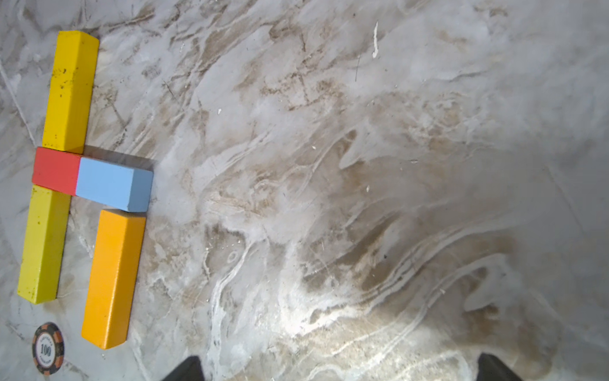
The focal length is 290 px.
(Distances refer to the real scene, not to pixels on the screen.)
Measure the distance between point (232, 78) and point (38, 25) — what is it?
24.0cm

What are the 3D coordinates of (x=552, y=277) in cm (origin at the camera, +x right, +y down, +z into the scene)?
(11.1, 3.6, 11.5)

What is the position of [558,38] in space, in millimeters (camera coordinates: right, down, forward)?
(115, -64, 121)

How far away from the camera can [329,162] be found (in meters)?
0.17

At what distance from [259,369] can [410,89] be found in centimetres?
17.7

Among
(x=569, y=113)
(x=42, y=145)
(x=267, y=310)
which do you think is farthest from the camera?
(x=42, y=145)

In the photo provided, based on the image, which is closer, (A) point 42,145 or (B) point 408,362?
(B) point 408,362

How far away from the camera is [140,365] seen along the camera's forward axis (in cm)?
22.6

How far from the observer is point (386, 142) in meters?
0.15

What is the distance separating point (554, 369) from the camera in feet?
0.36

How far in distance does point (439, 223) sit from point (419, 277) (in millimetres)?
28

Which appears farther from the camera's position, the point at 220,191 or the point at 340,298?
the point at 220,191

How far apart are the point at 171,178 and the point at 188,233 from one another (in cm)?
4.0

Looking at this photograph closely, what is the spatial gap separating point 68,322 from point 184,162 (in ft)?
0.57

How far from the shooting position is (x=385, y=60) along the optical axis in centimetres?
15.8

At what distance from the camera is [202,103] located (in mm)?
215

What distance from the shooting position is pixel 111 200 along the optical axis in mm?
228

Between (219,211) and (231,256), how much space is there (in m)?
0.03

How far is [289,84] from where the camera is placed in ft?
0.60

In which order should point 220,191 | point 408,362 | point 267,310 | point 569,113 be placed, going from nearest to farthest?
point 569,113 → point 408,362 → point 267,310 → point 220,191

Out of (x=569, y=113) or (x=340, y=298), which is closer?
(x=569, y=113)

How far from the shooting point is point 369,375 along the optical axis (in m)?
0.15

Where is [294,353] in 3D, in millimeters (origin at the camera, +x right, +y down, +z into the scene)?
(-5, 90, 170)
